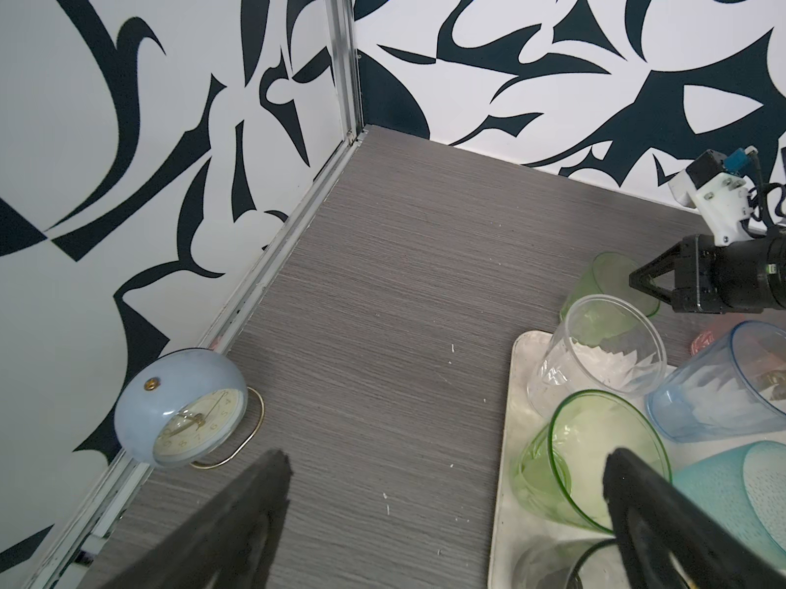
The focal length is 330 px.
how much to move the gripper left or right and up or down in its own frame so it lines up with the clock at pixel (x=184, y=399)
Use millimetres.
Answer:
198 mm left, 102 mm down
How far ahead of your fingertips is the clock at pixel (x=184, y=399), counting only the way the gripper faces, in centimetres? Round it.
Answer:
Approx. 13 cm
